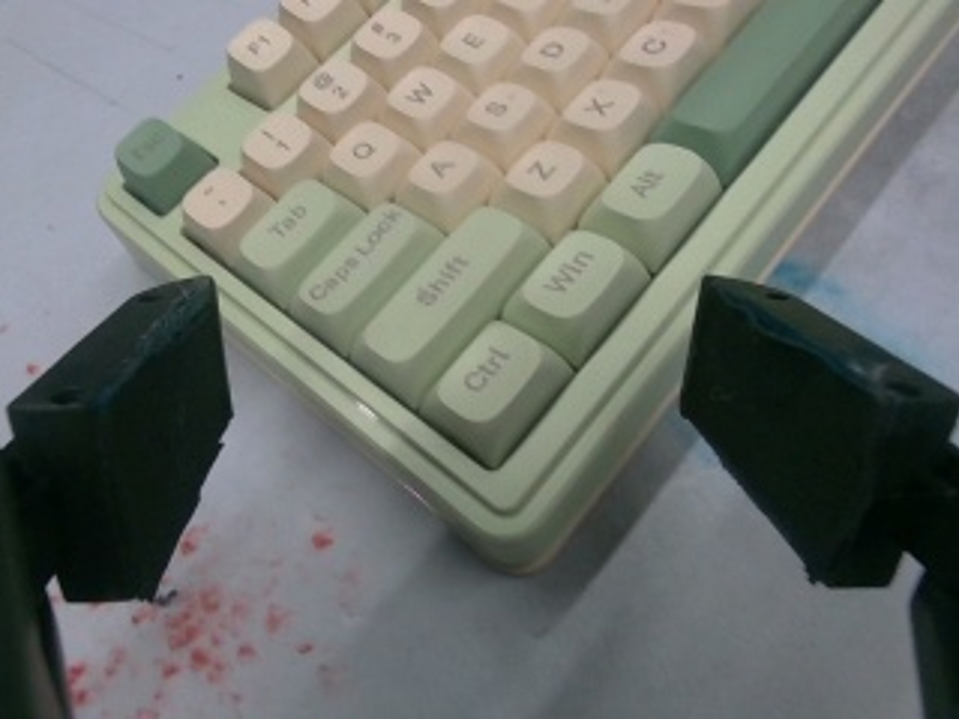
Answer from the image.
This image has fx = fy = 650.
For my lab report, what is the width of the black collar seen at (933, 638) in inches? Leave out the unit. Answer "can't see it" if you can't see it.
can't see it

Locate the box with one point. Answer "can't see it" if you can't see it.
can't see it

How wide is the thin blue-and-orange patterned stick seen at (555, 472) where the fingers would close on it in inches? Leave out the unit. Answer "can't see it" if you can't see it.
can't see it

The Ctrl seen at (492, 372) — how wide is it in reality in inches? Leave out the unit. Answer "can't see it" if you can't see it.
0.8

